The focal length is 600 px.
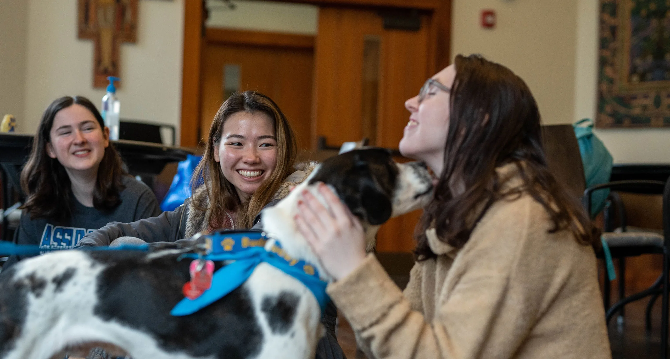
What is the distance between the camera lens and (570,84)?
20.3 feet

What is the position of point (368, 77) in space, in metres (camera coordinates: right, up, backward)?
(0.34, 1.01, -5.96)

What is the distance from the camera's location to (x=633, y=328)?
3703 mm

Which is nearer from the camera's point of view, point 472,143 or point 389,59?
point 472,143

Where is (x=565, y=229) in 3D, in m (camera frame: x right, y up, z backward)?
(0.44, -0.09, -1.14)

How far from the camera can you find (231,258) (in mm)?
1189

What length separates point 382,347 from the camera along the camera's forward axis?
111 cm

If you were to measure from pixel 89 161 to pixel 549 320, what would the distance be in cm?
181

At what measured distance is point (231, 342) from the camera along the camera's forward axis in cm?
112

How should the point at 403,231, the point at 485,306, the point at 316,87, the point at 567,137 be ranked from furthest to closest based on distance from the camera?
the point at 316,87
the point at 403,231
the point at 567,137
the point at 485,306

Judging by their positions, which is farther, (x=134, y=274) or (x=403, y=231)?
(x=403, y=231)

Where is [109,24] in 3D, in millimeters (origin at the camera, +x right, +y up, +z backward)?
(-1931, 1329, -5121)

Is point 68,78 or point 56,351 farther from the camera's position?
point 68,78

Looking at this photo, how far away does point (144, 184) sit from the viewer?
2.41 metres

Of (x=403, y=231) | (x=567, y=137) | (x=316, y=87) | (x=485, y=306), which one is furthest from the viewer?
(x=316, y=87)

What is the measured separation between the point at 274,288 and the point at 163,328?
8.8 inches

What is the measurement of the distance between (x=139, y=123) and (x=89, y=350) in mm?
3001

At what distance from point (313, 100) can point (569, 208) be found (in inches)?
192

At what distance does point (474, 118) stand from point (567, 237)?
293 millimetres

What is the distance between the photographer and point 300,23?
26.6 ft

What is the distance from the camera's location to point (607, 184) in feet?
9.55

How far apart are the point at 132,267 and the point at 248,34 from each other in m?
7.23

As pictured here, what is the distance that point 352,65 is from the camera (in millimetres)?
5887
